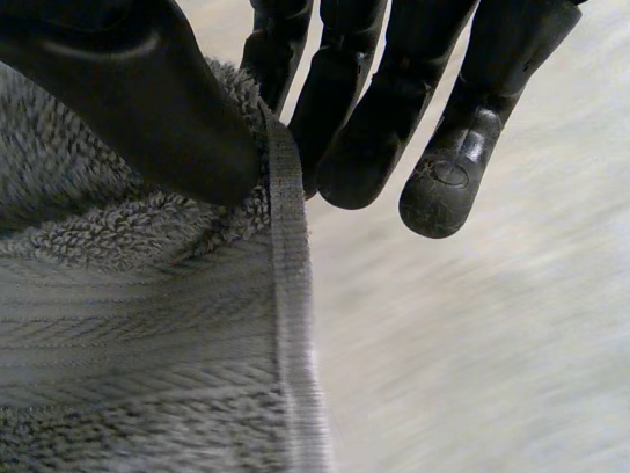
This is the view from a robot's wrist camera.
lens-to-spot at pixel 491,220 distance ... 608 mm.
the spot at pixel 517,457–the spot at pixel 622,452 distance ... 115 mm.
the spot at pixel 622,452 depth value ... 541 mm.
